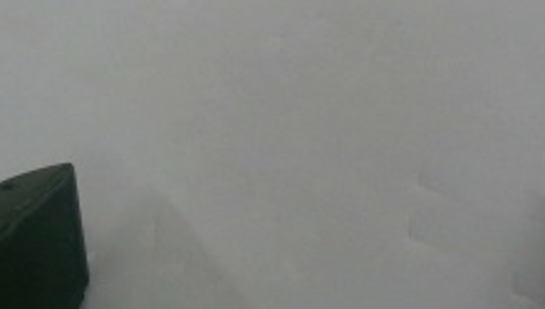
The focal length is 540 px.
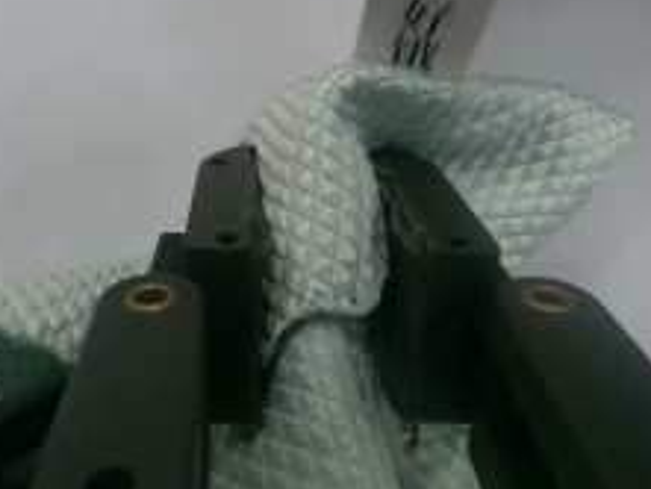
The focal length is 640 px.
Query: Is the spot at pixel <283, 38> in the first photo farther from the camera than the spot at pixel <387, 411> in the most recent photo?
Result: yes
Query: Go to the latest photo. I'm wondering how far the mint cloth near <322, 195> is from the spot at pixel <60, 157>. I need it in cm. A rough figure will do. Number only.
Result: 8
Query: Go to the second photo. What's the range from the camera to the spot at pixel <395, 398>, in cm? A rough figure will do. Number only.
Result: 9
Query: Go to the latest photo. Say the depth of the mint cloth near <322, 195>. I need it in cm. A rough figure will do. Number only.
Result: 9
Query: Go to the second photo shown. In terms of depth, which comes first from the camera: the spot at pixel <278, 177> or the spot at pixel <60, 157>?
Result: spot at pixel <278, 177>
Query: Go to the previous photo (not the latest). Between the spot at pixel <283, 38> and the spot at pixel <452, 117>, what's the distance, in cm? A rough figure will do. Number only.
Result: 4
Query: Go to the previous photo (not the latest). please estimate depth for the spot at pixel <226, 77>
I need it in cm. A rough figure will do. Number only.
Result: 12
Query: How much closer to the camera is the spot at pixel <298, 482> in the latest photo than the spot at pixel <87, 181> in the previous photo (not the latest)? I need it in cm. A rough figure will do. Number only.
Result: 3
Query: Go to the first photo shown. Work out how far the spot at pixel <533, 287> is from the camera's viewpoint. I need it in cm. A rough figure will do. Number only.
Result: 10
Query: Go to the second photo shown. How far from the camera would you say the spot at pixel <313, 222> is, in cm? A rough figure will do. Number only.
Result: 9
